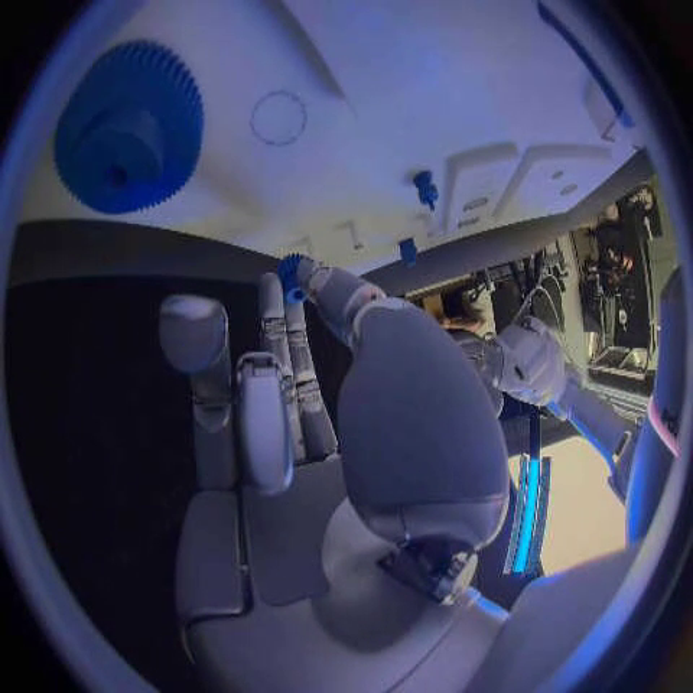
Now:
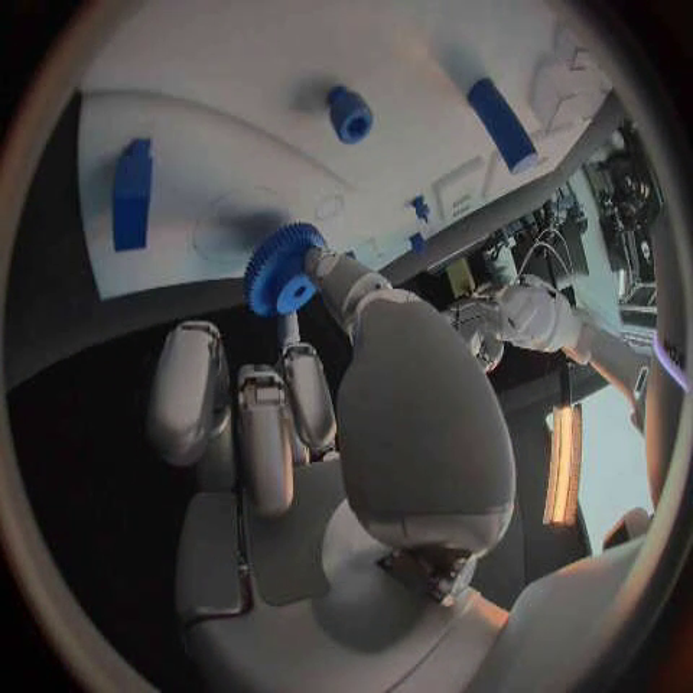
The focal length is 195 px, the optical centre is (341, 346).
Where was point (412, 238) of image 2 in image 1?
[402, 244]
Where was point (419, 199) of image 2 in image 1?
[426, 175]
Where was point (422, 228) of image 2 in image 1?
[419, 229]
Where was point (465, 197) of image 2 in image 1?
[482, 200]
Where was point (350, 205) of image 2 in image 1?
[324, 136]
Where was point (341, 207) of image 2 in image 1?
[309, 132]
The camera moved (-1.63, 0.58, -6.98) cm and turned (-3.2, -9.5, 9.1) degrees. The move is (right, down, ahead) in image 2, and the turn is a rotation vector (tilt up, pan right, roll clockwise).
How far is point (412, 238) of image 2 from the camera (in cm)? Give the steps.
Same point in image 1: (402, 244)
Lens distortion: too large to triangulate
Depth by eye ~ 26.4 cm
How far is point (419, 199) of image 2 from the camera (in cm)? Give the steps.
Same point in image 1: (426, 175)
Lens distortion: too large to triangulate
Depth by eye ~ 16.3 cm
